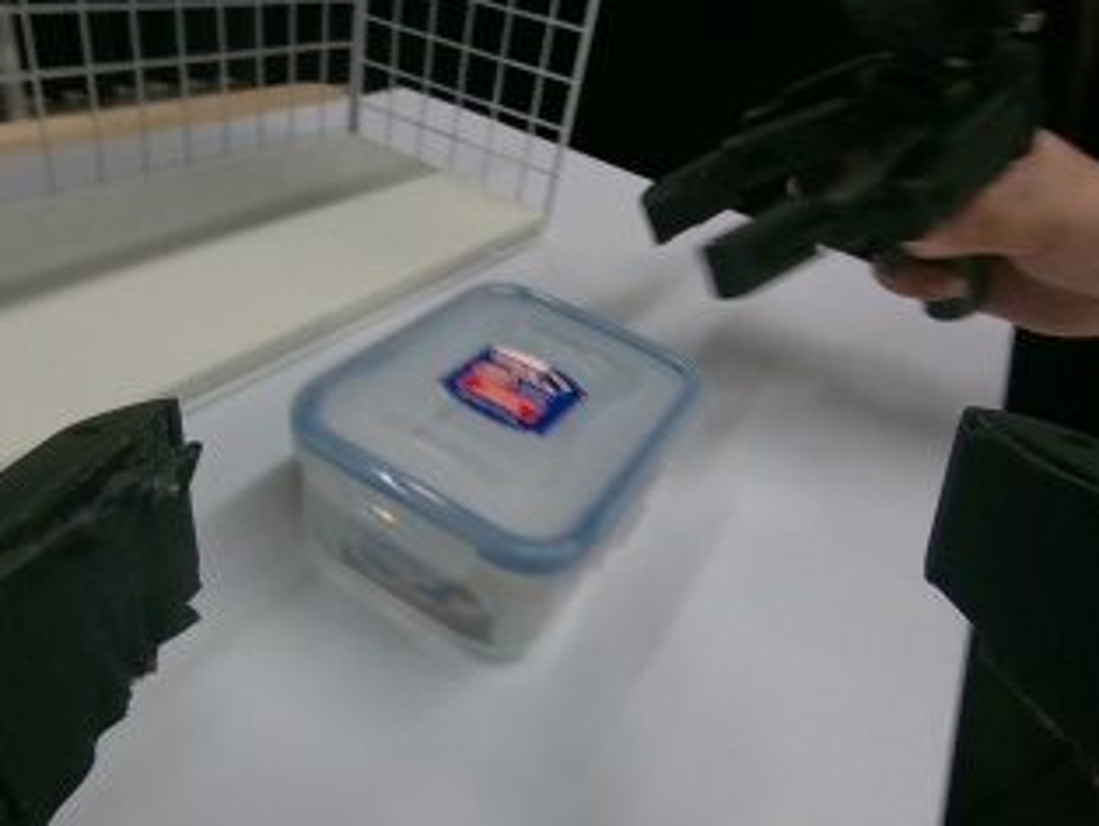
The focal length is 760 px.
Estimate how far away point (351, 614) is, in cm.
21.6
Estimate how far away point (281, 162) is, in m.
0.434
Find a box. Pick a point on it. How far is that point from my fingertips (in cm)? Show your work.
Where the fingertips would meet: pixel (554, 457), depth ≈ 11.4 cm
Box: pixel (488, 432), depth ≈ 21.1 cm
Ahead = object depth - fingertip depth = 21.1 - 11.4 = 9.7 cm
Right of the fingertips ≈ -1.0 cm
Down from the fingertips ≈ 0.0 cm
Distance = √(ahead² + right² + down²) = √(9.7² + (-1.0)² + 0.0²) = 9.8 cm
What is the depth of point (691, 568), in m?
0.254
